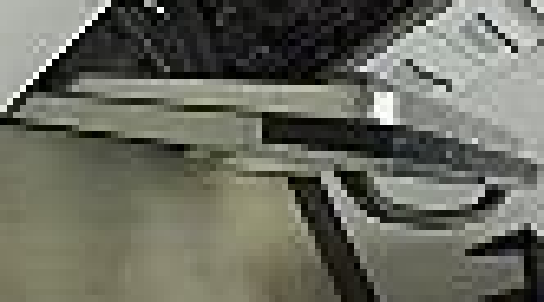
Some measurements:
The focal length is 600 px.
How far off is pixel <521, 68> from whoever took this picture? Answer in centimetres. Maybe 166 centimetres.
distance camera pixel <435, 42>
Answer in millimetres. Close to 1243 millimetres.
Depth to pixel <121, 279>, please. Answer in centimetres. Approximately 116 centimetres.
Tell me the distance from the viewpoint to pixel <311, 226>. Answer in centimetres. 188 centimetres, roughly.
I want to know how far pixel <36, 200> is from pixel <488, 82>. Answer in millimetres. My estimate is 1217 millimetres.
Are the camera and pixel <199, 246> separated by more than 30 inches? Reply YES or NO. YES.
